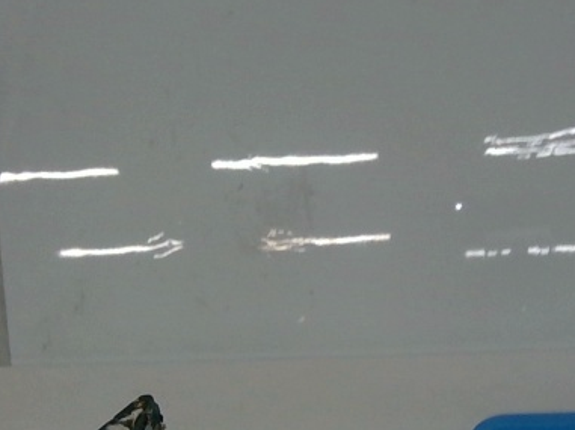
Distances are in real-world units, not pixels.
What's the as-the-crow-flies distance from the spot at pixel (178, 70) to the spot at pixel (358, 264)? 28.7 cm
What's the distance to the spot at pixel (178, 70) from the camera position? 69.2 cm
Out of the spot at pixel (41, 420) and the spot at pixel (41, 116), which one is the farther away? the spot at pixel (41, 116)
